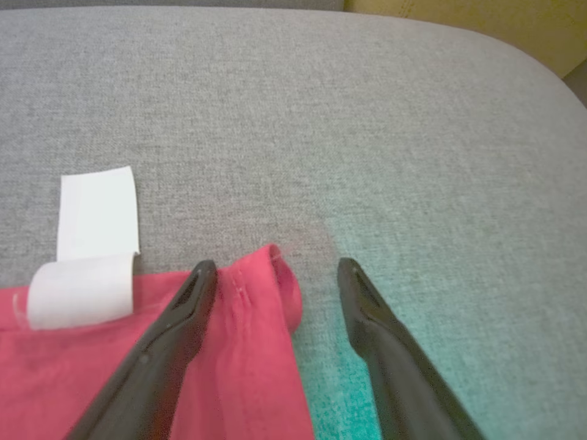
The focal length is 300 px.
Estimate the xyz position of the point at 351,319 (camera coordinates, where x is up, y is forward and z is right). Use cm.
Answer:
(-2.9, 8.7, 1.7)

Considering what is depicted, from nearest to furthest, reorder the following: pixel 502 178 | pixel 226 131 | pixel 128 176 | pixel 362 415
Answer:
1. pixel 362 415
2. pixel 128 176
3. pixel 226 131
4. pixel 502 178

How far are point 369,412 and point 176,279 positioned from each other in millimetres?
77

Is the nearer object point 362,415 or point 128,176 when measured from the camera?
point 362,415

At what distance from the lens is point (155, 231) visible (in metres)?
0.106

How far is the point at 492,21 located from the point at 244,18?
0.926 ft

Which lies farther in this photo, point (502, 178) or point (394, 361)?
point (502, 178)

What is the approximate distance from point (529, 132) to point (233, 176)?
0.560 feet

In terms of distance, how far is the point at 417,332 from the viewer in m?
0.111

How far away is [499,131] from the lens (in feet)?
0.569

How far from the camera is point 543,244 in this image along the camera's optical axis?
14.3 centimetres

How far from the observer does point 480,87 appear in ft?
0.629

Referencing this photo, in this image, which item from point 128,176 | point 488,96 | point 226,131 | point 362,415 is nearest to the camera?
point 362,415

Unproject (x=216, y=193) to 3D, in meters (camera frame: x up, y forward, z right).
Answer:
(0.011, 0.119, -0.031)

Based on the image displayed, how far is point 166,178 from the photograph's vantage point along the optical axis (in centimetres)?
11.7

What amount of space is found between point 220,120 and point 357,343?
0.355 ft

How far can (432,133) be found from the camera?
0.160 meters

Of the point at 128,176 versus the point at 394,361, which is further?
the point at 128,176

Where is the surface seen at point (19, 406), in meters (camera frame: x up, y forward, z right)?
(-0.051, 0.071, -0.075)

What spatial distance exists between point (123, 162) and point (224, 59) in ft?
0.261

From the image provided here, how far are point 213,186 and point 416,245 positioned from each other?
86 millimetres

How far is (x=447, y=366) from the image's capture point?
0.108 m

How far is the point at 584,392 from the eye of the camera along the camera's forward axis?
116 millimetres
